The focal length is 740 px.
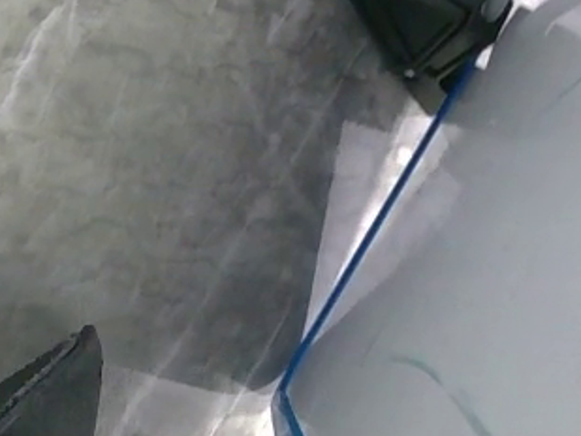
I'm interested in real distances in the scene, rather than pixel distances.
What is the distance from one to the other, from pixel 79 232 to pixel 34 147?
0.020 m

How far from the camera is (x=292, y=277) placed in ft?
0.675

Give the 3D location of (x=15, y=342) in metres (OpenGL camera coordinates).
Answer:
(-0.053, -0.024, -0.139)

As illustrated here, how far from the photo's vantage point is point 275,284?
0.656 feet

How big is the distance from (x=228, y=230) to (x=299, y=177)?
0.099ft

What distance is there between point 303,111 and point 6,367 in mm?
103

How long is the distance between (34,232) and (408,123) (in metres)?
0.140

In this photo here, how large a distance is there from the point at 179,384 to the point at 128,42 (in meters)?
0.080

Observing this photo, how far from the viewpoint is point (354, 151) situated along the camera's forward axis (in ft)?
0.728

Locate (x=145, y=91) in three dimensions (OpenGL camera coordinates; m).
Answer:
(-0.031, 0.027, -0.158)

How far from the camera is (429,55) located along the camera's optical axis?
22.0 cm

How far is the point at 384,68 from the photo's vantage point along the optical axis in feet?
0.752

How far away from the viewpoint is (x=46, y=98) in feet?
0.456

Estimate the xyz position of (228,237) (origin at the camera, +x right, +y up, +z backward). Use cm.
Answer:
(-1.6, -0.5, -18.3)

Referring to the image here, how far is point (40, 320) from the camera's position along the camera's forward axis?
5.62 inches

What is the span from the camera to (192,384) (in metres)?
0.179

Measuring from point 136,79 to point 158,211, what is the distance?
0.096 ft

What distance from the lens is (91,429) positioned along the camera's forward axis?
0.139 m
